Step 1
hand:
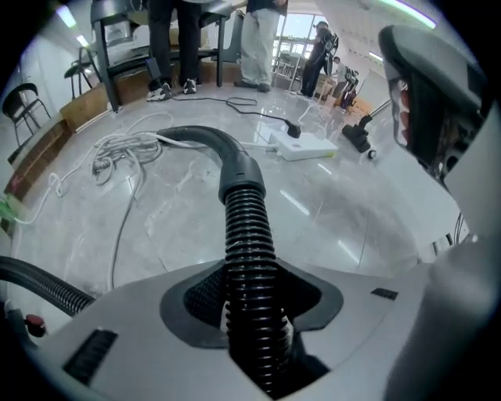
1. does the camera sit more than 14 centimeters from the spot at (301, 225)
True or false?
True
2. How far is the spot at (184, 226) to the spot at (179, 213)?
2.4 centimeters
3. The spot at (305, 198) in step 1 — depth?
22.3 centimeters
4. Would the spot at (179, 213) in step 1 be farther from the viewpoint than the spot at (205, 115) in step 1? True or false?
False
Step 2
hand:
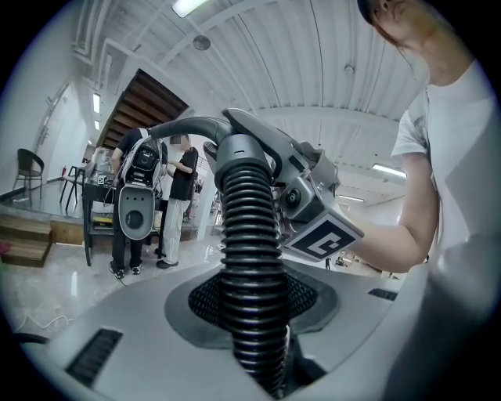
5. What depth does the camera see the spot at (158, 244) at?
133.3 centimeters
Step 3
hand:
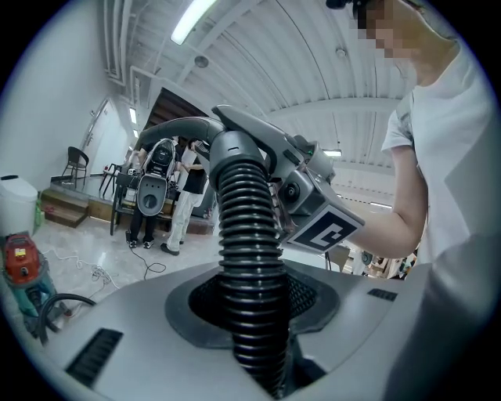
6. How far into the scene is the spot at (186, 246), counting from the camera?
180.9 centimeters
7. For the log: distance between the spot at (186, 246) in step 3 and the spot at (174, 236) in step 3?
50.6 centimeters
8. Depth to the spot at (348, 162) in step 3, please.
255.9 centimeters
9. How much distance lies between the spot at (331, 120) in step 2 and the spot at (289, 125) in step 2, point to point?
85.1 centimeters
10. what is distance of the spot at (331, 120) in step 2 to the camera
165.1 centimeters
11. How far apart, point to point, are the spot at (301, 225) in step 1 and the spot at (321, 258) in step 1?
6.4 centimeters
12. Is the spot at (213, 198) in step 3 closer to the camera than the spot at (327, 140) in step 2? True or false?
False
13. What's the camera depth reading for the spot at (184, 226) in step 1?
15.4 centimeters
